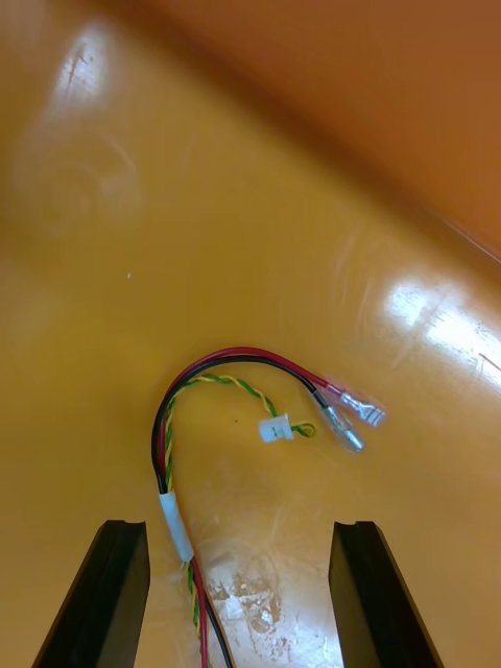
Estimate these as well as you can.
Operator: Does the gap between the lens and the spot at 247,46 exceed 5 centimeters? Answer yes or no.
Robot: Yes.
Operator: how far apart the spot at 269,184 and the spot at 147,630
Measure in centimeters. Digits only.
Robot: 14.9
Operator: From the camera, how far is the spot at 403,440? Measure in centimeters. Digits only.
Robot: 12.9
